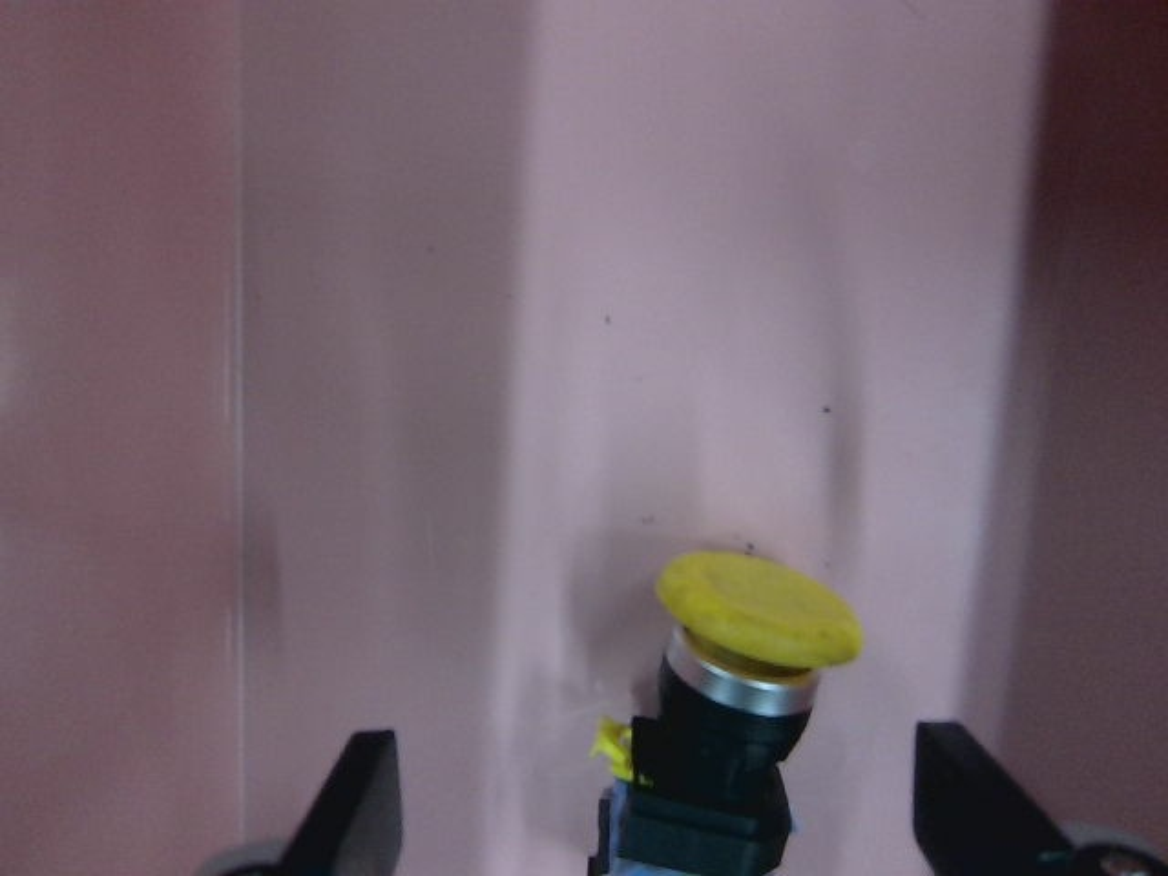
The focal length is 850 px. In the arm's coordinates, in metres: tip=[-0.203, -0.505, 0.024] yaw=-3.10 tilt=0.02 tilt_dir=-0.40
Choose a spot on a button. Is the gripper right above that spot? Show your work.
Button: pixel (741, 712)
Going straight down, the gripper lands at: (649, 736)
Offset right in the picture ≈ 0.016 m
Offset up in the picture ≈ 0.010 m
Picture right, in the arm's axes = (cos(yaw), sin(yaw)) = (cos(-3.10), sin(-3.10)) = (-0.999, -0.042)
Picture up, in the arm's axes = (-sin(yaw), cos(yaw)) = (0.042, -0.999)
Move = offset right × picture right + offset up × picture up = 0.016 × (-0.999, -0.042) + 0.010 × (0.042, -0.999) = (-0.016, -0.011) m
Goal = tip + move = (-0.203, -0.505) + (-0.016, -0.011) = (-0.219, -0.516) m
Distance to move = √((-0.016)² + (-0.011)²) = 0.019 m
Lined up (within 0.02 m)? 0.019 < 0.02, so yes
